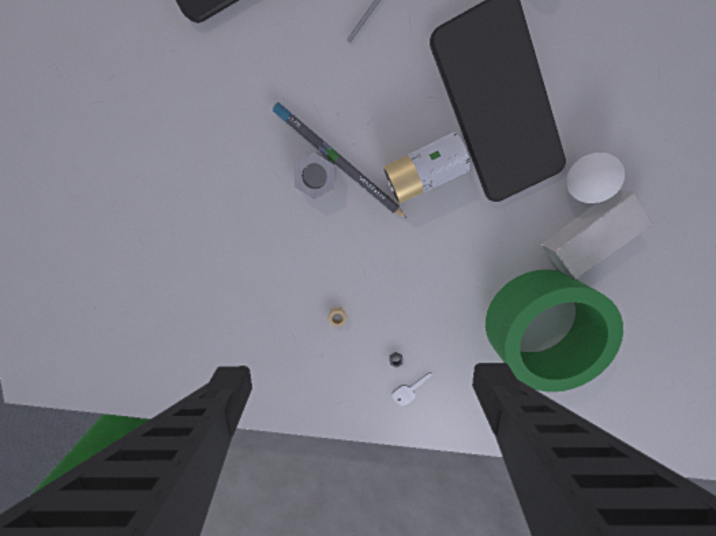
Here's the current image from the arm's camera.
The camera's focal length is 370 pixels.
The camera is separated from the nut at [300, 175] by 30.1 cm.
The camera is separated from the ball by 28.8 cm.
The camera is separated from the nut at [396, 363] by 37.8 cm.
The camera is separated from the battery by 28.6 cm.
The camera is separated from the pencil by 30.6 cm.
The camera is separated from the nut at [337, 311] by 35.1 cm.
